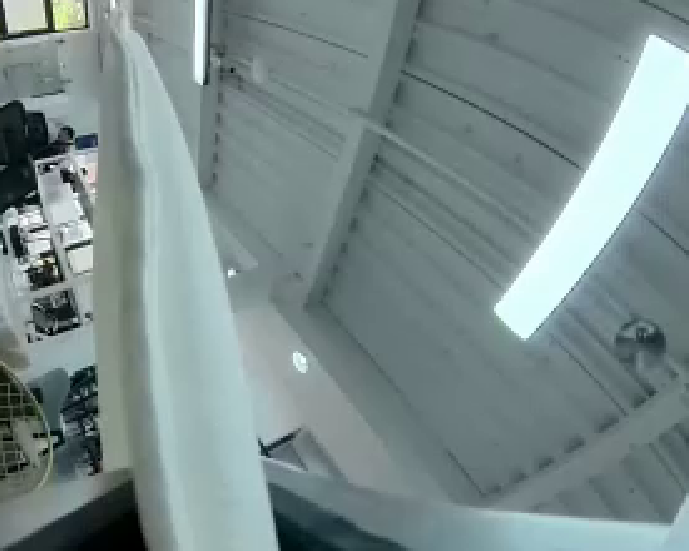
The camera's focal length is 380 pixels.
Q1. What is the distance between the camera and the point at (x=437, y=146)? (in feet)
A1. 6.0ft

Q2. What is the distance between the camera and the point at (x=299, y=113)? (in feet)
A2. 7.8ft

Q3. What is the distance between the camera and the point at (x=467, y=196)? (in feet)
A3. 6.0ft

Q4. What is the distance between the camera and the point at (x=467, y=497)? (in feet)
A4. 7.1ft

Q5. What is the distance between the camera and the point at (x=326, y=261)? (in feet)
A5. 8.2ft

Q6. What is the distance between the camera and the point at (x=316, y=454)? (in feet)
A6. 26.6ft

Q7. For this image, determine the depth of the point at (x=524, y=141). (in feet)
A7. 5.1ft

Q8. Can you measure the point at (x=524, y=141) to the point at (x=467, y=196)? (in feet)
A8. 1.2ft

